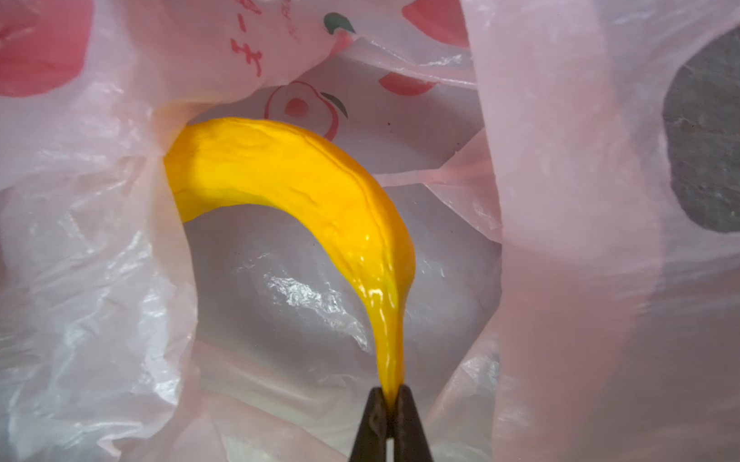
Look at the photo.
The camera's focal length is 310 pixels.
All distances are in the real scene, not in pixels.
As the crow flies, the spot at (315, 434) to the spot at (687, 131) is 37.0 cm.
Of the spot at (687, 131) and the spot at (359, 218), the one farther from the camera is the spot at (687, 131).
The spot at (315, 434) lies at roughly 21.5 cm from the camera.
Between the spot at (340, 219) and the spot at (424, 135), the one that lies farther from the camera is the spot at (424, 135).
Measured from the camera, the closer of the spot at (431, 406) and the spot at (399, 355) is the spot at (399, 355).
